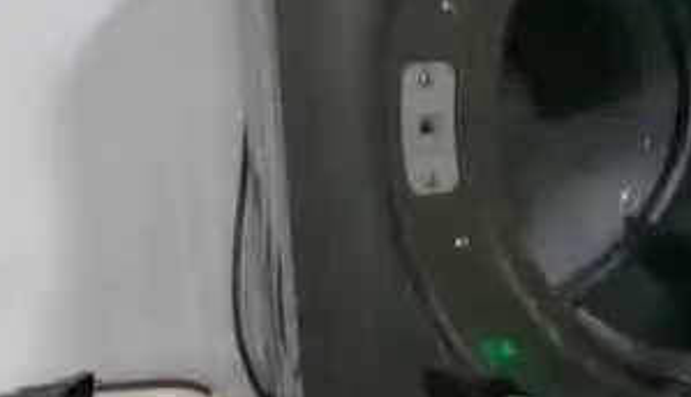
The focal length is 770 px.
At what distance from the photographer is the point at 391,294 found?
49.4 centimetres

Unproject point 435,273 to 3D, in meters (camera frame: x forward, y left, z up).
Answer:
(0.504, -0.055, -0.048)

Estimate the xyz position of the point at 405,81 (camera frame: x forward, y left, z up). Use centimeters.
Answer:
(49.0, -3.5, 7.3)

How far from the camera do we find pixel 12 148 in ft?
3.770

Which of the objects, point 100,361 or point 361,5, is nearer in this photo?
point 361,5

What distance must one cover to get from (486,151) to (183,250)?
804mm

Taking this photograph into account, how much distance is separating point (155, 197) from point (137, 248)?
88mm

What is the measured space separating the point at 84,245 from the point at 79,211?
57 mm

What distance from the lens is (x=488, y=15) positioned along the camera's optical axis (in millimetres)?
497

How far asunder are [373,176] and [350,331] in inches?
3.91

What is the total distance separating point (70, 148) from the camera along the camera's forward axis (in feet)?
3.832

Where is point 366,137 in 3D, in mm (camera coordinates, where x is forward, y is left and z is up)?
(486, -11, 38)

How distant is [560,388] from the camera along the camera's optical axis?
0.531 metres

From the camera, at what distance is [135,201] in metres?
1.197

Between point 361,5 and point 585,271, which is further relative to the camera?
point 585,271

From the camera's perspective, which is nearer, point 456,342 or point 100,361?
point 456,342

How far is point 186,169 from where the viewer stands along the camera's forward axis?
1212mm

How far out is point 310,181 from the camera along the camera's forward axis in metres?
0.486

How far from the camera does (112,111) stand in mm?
1178

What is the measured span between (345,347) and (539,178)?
0.804 metres

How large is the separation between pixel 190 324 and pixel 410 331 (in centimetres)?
80.3
